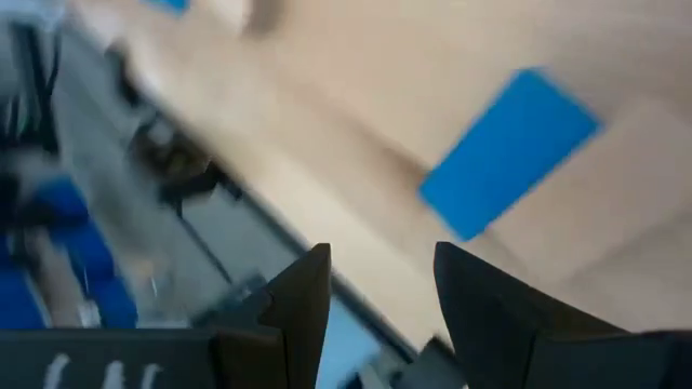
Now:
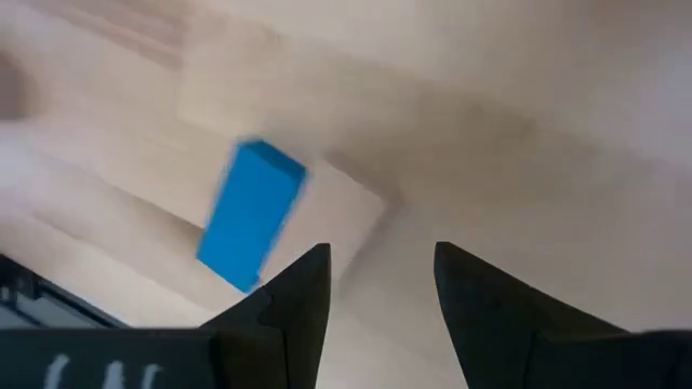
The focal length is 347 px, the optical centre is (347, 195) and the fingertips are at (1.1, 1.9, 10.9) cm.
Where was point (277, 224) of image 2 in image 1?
[541, 173]
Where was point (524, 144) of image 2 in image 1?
out of view
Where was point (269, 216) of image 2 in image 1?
[532, 165]
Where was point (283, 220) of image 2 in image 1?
[552, 170]
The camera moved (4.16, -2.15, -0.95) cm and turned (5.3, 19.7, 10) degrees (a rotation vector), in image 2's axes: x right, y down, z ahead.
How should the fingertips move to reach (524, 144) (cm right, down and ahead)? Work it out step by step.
Match in image 1: out of view, so can't triangulate
Depth ~ 11.1 cm
Right of the camera = (x - centre x) * depth / focal length = (524 - 347) * 11.1 / 347 = 5.7 cm
Down from the camera = (y - centre y) * depth / focal length = (144 - 195) * 11.1 / 347 = -1.6 cm
Offset = (right, down, depth) - fingertips = (5.7, -1.6, 11.1) - (1.1, 1.9, 10.9) = (4.6, -3.5, 0.2) cm
Would the fingertips close on that exact spot? no
